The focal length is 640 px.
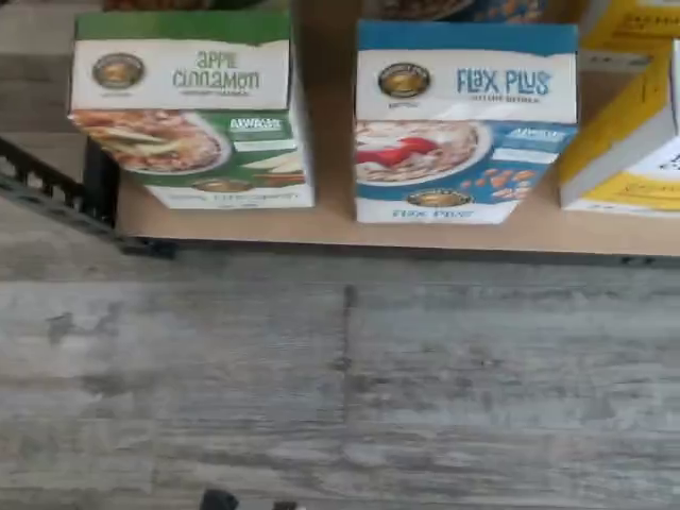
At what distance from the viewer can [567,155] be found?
53.8cm

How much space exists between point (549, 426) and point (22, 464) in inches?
19.75

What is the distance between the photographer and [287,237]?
557 mm

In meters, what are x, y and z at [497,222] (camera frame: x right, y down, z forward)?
(0.125, -0.037, 0.539)

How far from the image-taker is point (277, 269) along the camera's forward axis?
2.074 ft

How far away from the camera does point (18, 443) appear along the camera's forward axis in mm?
619

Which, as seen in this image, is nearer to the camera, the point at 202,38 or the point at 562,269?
the point at 202,38

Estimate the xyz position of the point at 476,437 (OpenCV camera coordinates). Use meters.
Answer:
(0.120, 0.160, 0.603)

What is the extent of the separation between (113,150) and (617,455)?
50.6cm

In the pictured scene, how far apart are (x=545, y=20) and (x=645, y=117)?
229 millimetres

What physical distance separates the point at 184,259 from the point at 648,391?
0.46m

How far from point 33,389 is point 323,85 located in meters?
0.40

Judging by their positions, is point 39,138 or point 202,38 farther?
point 39,138

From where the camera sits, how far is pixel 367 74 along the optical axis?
0.36 metres

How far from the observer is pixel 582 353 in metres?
0.61

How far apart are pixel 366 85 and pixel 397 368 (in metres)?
0.33

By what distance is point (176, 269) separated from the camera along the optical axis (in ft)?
2.09

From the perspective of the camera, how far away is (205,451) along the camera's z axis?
2.007 ft

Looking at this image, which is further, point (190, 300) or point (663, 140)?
point (190, 300)

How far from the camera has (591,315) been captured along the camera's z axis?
616 millimetres

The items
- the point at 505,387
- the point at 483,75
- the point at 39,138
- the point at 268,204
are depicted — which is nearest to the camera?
the point at 483,75

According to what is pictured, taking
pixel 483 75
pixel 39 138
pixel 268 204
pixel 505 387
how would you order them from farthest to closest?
1. pixel 39 138
2. pixel 505 387
3. pixel 268 204
4. pixel 483 75

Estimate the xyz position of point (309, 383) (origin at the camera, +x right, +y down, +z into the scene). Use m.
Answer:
(-0.038, 0.112, 0.616)
